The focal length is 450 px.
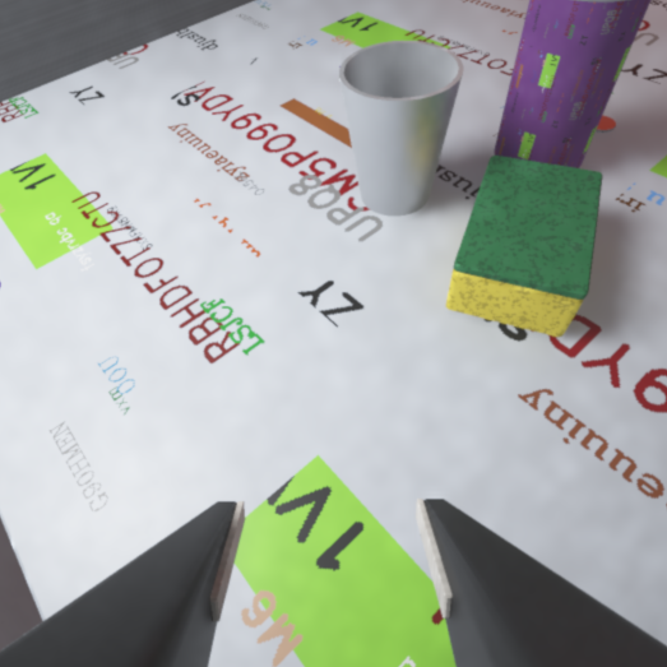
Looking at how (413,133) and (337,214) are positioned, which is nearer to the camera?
(413,133)

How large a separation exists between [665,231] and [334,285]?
22.6 cm

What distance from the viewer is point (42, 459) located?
0.798 feet

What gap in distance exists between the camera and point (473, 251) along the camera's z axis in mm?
253

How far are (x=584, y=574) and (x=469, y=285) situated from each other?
0.487 feet

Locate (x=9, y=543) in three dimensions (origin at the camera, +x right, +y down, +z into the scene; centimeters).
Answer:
(-45.2, 29.4, 63.2)

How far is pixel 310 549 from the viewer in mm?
208

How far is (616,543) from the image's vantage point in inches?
7.86

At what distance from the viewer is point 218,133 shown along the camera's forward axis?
0.42 meters

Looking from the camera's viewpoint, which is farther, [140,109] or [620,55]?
[140,109]

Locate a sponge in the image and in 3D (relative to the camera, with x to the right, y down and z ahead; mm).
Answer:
[528,245], at (108, -49, 253)

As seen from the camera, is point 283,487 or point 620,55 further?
point 620,55

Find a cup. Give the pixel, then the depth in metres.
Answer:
(398, 126), 0.270 metres

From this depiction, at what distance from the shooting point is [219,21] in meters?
0.56

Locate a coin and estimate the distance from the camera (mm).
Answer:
(606,124), 379 mm

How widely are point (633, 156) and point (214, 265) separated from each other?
13.04 inches

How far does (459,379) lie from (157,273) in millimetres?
215

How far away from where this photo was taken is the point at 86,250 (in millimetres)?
338

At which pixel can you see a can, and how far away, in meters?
[568,68], 0.278 meters

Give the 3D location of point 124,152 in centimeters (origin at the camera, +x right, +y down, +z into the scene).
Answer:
(-18.7, -16.2, 41.1)

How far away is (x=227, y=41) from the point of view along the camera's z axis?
0.53m
